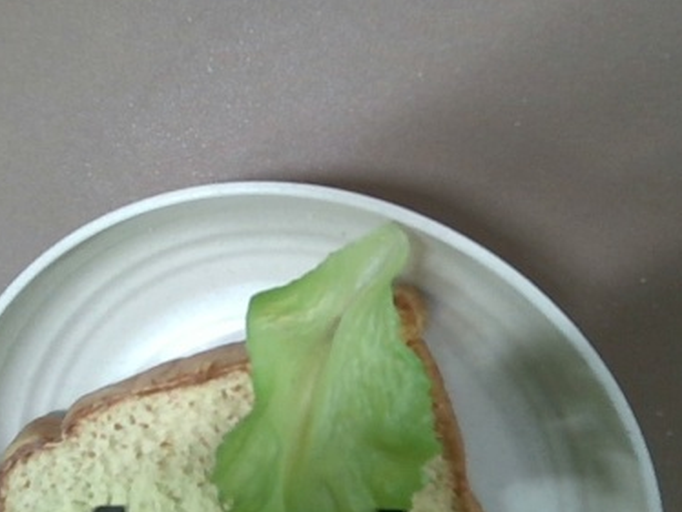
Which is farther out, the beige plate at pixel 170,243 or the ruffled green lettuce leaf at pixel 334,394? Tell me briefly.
The more distant is the beige plate.

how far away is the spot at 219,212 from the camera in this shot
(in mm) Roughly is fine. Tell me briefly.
The spot at 219,212 sits about 180 millimetres away.

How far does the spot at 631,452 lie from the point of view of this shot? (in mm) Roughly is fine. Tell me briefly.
169 millimetres or so.

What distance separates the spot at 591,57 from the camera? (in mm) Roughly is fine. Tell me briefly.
180 millimetres or so.

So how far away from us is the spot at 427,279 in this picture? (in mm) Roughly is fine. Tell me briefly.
I'd say 180 millimetres.

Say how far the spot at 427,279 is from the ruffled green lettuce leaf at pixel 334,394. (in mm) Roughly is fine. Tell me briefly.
Estimated: 44 millimetres.

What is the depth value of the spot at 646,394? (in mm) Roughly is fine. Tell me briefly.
Its depth is about 193 millimetres.

